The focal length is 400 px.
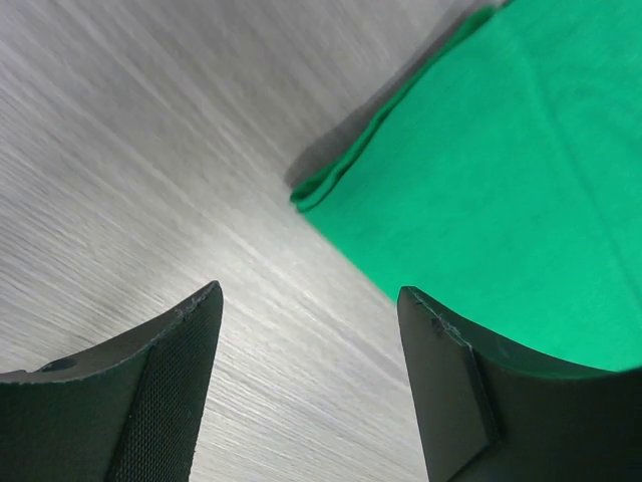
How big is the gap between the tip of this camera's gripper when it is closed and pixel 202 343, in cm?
4.6

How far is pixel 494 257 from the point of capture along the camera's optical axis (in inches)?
9.12

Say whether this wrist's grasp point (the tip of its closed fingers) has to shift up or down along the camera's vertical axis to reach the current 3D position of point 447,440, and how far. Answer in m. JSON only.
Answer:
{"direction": "down", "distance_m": 0.030}

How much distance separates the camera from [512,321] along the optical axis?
26.3 centimetres

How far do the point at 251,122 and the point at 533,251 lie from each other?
181 mm

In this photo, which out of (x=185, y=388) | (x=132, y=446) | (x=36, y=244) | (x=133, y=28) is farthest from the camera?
(x=36, y=244)

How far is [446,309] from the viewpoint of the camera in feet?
0.378

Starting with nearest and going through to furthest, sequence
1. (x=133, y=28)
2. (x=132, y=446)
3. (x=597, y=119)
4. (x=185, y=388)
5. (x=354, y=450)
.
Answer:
(x=132, y=446)
(x=185, y=388)
(x=133, y=28)
(x=597, y=119)
(x=354, y=450)

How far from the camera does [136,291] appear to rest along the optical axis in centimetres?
19.7

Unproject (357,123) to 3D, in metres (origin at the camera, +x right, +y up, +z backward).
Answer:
(0.016, 0.054, -0.177)

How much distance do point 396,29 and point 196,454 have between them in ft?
0.925

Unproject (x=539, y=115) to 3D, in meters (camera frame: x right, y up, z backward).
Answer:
(0.107, 0.063, -0.193)

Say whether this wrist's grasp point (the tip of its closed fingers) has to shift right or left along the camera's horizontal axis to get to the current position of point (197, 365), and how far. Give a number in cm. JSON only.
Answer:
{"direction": "left", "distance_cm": 3.3}

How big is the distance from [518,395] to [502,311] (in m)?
0.212

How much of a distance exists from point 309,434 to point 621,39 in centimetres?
29.3

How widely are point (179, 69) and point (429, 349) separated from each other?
0.448 ft

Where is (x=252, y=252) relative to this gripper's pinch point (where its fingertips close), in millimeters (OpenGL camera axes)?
(-32, 14, -50)

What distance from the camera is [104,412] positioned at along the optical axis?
0.212 feet

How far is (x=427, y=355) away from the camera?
0.364 ft

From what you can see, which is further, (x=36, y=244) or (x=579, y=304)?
(x=579, y=304)

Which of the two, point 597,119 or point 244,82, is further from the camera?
point 597,119

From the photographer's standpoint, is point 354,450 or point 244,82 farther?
point 354,450

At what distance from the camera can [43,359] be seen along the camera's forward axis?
8.12 inches

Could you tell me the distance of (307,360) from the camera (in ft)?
0.801

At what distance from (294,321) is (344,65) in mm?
137

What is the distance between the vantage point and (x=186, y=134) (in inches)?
6.48

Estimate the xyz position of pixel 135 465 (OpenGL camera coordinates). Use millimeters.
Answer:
(-37, -44, -77)
